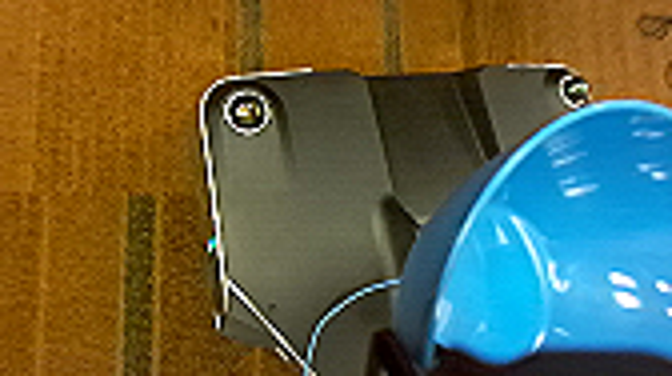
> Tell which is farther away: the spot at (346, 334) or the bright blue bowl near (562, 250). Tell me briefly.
The spot at (346, 334) is further.
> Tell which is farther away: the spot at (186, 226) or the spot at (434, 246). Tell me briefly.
The spot at (186, 226) lies farther out.
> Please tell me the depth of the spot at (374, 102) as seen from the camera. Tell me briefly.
0.543 m, roughly.
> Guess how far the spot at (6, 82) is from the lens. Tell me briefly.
I'd say 0.634 m.
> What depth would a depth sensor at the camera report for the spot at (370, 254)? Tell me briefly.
About 0.456 m.
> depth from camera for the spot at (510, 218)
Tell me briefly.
0.175 m or so.
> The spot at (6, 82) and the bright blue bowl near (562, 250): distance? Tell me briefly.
~0.853 m
